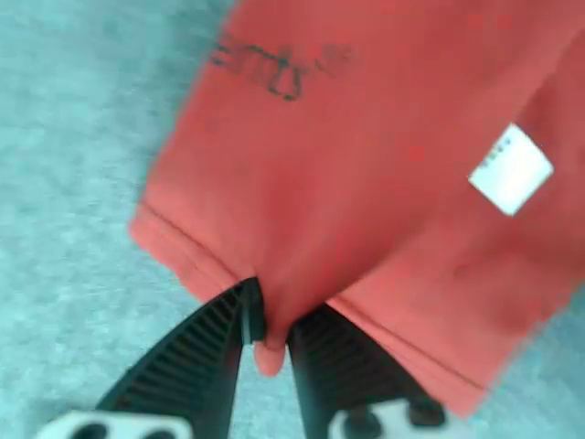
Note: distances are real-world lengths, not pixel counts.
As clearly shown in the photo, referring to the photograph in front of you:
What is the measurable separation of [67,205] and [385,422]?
177 mm

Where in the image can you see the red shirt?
(366,164)

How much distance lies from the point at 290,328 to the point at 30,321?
0.558 feet

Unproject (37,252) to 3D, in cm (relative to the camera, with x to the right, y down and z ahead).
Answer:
(-12.6, 1.6, 20.5)

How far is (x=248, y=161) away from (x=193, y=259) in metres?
0.051

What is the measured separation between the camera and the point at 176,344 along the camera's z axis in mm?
98

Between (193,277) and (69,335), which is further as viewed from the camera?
(69,335)

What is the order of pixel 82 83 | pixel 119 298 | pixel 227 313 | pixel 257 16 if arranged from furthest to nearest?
pixel 119 298 → pixel 82 83 → pixel 257 16 → pixel 227 313

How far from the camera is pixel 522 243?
16.5 centimetres

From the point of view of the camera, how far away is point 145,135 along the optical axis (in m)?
0.179

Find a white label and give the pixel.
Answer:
(510, 169)

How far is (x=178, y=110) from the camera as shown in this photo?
0.567 ft

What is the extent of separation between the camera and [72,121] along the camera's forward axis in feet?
0.602

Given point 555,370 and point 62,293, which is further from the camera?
point 62,293

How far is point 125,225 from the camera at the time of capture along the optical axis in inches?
7.59

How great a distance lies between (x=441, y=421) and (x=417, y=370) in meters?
0.116

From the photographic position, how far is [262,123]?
16.3cm

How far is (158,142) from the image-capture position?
0.179 meters

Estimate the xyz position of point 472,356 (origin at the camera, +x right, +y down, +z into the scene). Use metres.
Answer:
(0.078, 0.058, 0.178)
